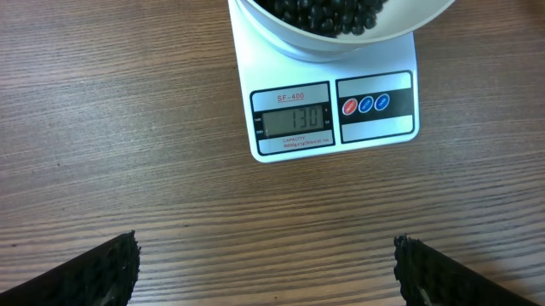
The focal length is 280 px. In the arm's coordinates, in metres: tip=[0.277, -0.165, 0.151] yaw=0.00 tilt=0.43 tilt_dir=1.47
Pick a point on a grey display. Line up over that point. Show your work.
Grey display: at (293, 121)
Spot straight below the gripper: (263, 184)
Error right in the picture ≈ 0.024 m
Error up in the picture ≈ 0.058 m
Picture right, in the arm's axes = (cos(yaw), sin(yaw)) = (cos(0.00), sin(0.00)) = (1.000, 0.000)
Picture up, in the arm's axes = (-sin(yaw), cos(yaw)) = (0.000, 1.000)
Move = error right × picture right + error up × picture up = 0.024 × (1.000, 0.000) + 0.058 × (0.000, 1.000) = (0.024, 0.058) m
Target = tip + move = (0.277, -0.165) + (0.024, 0.058) = (0.301, -0.107) m
Distance to move = √(0.024² + 0.058²) = 0.063 m
Lined up before the move (within 0.02 m)? 0.063 ≥ 0.02, so no
